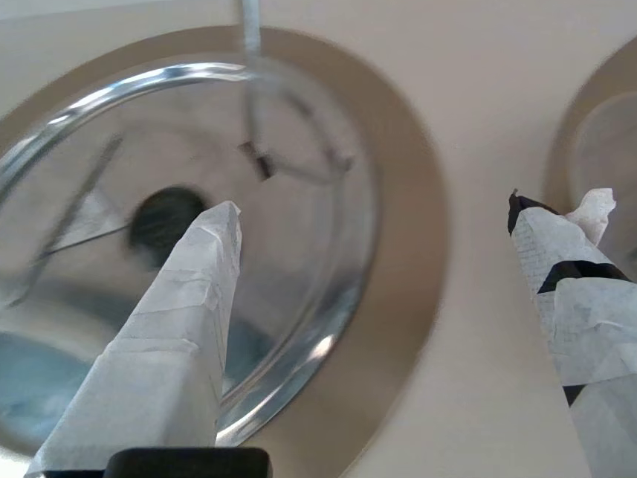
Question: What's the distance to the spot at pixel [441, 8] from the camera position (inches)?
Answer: About 11.3 inches.

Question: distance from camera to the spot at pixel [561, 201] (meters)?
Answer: About 0.209 meters.

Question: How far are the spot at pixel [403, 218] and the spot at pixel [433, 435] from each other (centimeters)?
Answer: About 9.6 centimeters.

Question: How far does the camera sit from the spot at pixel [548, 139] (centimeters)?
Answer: About 22.6 centimeters.

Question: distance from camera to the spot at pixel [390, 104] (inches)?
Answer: About 10.2 inches.

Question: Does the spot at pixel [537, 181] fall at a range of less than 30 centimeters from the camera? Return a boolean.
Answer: True

